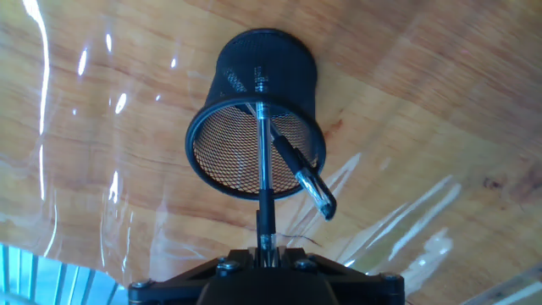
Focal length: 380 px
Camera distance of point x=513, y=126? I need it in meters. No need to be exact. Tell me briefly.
Estimated at 0.33 m.
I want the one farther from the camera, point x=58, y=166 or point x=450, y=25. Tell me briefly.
Point x=58, y=166 is farther.
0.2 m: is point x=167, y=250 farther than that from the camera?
yes
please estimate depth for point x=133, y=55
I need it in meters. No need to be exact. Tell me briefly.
0.31 m.
